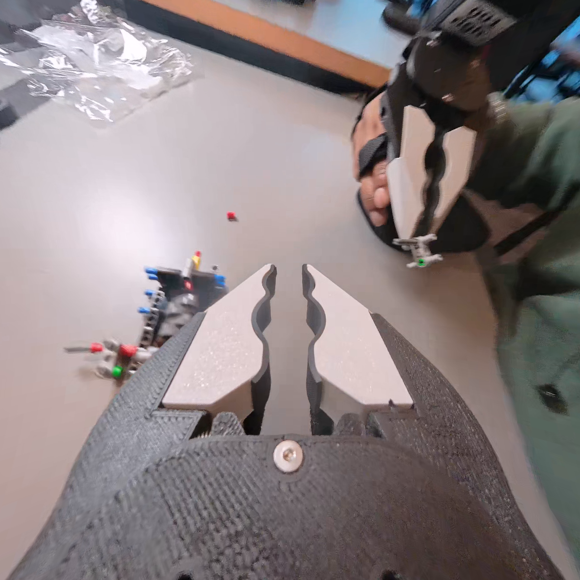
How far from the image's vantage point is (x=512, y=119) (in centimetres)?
28.6

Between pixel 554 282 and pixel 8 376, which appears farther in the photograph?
pixel 554 282

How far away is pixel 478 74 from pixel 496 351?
0.25 metres

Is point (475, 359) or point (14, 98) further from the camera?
point (14, 98)

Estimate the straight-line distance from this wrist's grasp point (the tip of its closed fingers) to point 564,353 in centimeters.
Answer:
24.0

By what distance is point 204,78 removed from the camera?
403mm

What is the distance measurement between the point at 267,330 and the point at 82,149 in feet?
0.94

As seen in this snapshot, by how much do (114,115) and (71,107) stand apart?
0.05 metres

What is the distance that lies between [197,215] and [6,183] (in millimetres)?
168

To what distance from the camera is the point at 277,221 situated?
0.914 ft

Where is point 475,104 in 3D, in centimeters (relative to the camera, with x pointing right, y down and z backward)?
(14.7, -14.7, -19.3)

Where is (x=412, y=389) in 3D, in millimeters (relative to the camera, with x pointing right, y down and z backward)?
(34, 28, -68)

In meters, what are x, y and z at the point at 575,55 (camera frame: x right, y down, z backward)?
(2.707, -2.228, -2.311)

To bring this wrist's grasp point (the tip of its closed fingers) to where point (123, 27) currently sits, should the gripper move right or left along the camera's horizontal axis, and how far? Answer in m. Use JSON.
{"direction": "left", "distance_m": 0.251}

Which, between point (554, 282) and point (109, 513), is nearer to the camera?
point (109, 513)

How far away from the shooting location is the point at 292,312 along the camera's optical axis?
0.736 ft

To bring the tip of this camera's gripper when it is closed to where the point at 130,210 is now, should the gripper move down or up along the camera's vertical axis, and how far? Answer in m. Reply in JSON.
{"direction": "up", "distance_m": 0.064}

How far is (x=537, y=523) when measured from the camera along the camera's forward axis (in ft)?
0.59

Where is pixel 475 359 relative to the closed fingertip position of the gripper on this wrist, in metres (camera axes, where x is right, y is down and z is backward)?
(0.186, 0.083, -0.090)

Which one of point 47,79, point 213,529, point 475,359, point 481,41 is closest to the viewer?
point 213,529

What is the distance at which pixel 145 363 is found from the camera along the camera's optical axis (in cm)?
7.4

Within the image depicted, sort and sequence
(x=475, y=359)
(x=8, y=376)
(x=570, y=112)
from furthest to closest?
(x=570, y=112) > (x=475, y=359) > (x=8, y=376)

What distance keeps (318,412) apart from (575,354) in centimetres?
20.8

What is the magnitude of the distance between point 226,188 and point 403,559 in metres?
0.31

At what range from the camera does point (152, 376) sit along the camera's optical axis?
2.78 inches

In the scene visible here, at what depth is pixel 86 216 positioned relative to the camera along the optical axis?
0.23 metres

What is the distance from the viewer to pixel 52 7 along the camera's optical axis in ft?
1.11
